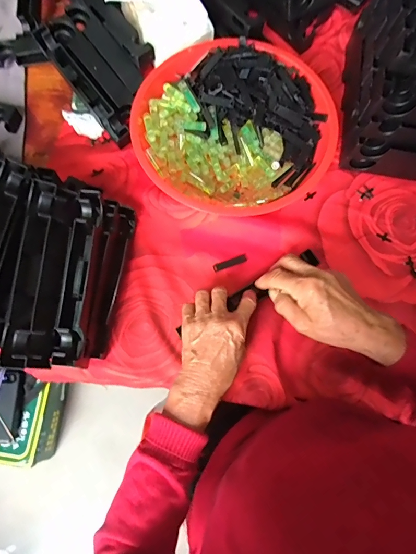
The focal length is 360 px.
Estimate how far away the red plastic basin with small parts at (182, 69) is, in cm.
47.2
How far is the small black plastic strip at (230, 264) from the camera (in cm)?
47.6
